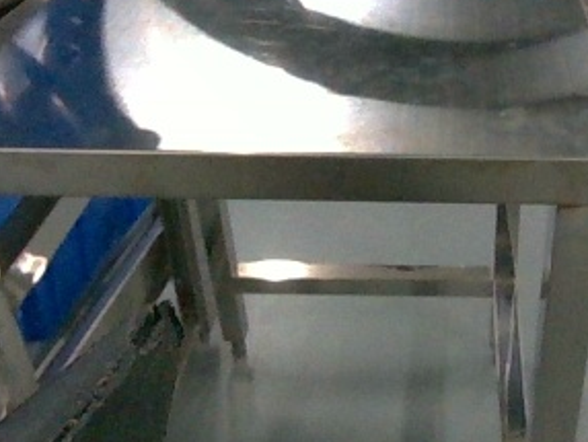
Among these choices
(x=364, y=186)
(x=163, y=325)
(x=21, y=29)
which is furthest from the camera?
(x=21, y=29)

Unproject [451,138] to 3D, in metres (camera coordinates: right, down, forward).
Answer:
(0.108, -0.056, 0.559)

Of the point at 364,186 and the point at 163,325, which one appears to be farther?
the point at 364,186

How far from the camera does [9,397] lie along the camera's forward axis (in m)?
0.757

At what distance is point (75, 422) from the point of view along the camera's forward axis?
8.2cm

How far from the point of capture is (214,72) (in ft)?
2.221

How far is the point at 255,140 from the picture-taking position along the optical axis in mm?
577

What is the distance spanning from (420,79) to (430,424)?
85.5 centimetres

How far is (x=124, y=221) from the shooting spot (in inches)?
56.39

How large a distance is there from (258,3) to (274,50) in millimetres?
123

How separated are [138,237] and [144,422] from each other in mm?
1319

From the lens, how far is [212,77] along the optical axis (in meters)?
0.669

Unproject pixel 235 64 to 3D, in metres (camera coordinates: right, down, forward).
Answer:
(-0.047, -0.129, 0.686)

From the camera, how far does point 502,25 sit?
723 mm

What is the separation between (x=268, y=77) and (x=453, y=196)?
0.647ft

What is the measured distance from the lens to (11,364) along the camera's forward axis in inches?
29.25

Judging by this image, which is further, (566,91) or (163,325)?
(566,91)

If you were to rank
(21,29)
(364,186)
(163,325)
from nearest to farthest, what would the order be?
(163,325), (364,186), (21,29)

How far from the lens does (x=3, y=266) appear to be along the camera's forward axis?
72.9cm

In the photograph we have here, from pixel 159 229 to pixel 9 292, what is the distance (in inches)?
26.92

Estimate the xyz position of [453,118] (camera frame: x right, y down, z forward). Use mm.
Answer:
(114, -74, 582)

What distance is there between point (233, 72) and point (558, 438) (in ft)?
1.340
